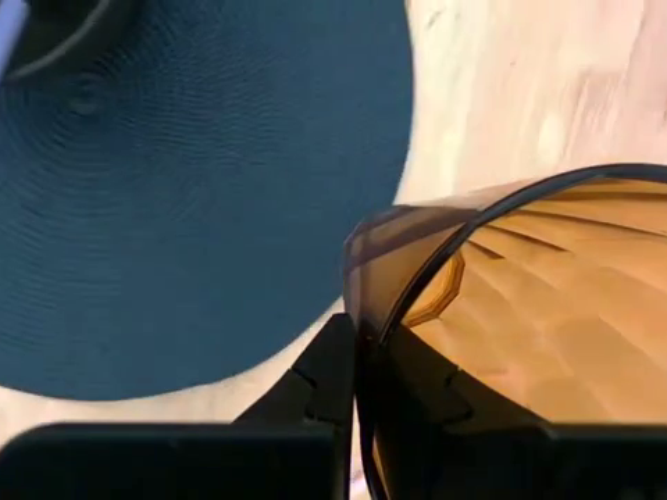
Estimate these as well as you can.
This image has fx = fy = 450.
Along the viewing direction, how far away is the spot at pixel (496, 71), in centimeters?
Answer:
27.2
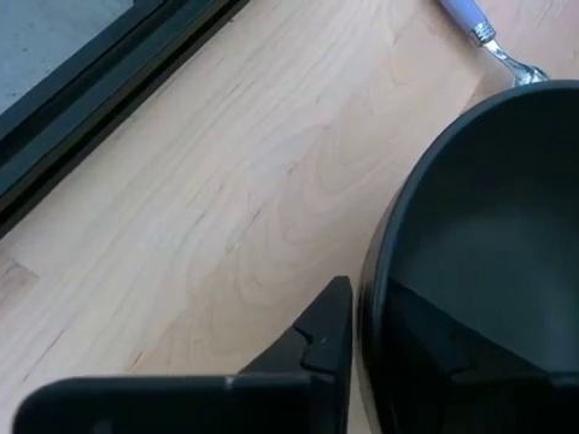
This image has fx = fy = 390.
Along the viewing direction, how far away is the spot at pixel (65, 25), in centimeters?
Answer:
16.5
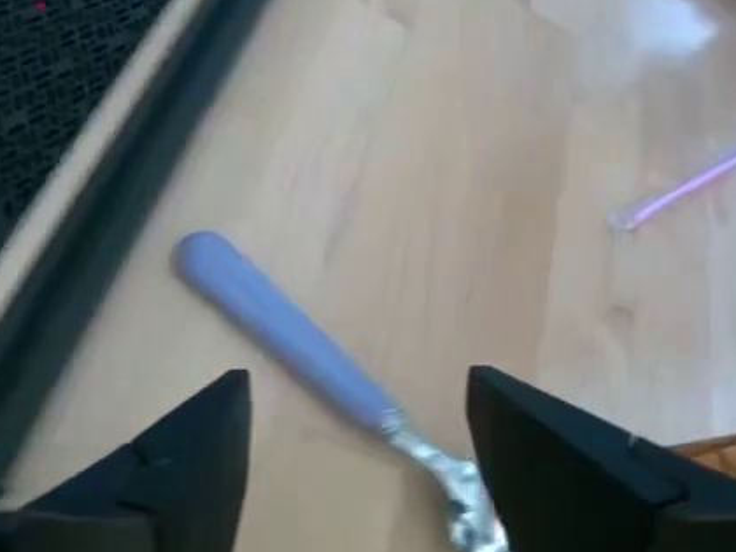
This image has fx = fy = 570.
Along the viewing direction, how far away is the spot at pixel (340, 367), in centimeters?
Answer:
17.5
